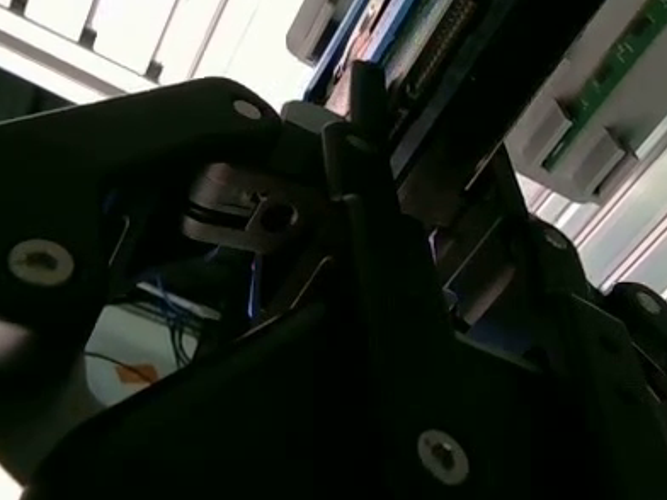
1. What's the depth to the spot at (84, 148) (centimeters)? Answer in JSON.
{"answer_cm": 9.0}
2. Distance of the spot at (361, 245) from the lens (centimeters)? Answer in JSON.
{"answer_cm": 9.2}
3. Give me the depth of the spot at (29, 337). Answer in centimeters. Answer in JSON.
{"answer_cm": 6.8}
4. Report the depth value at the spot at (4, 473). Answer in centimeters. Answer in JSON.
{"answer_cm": 6.7}
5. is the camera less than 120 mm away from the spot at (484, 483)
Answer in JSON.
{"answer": true}
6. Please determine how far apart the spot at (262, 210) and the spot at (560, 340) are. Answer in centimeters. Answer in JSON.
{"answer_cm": 5.1}
